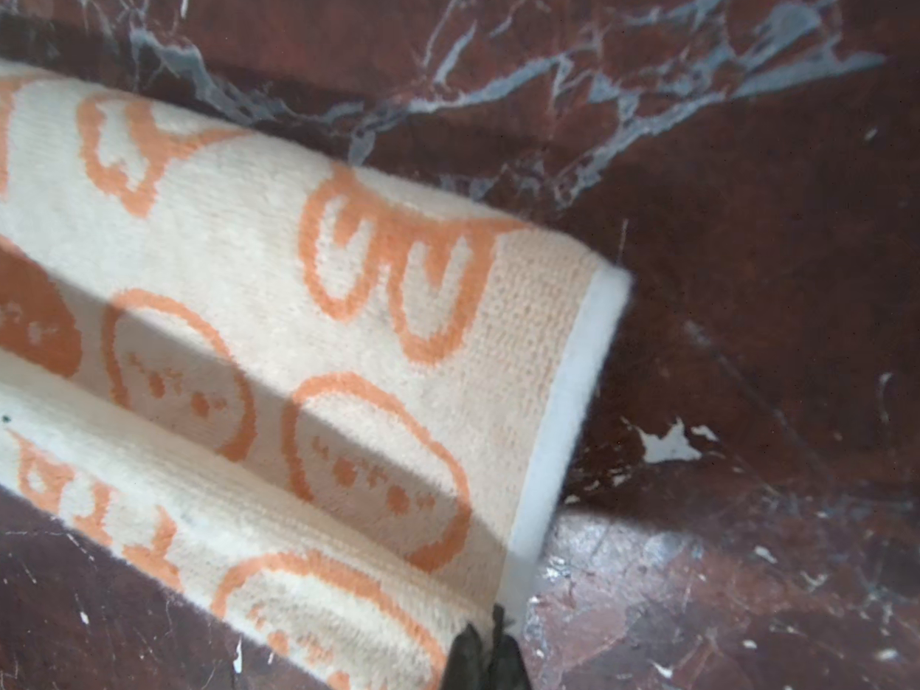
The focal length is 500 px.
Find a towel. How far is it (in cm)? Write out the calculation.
Pixel: (263, 357)
Endpoints: (81, 533), (219, 121)
Apparent size = sqrt((219 - 81)^2 + (533 - 121)^2) = 434 px
True size: about 9.5 cm
Distance from the camera = focal length * true size / apparent size = 500 * 9.5 / 434 = 10.9 cm
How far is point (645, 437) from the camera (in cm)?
10.9
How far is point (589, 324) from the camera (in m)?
0.082
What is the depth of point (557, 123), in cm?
9.9
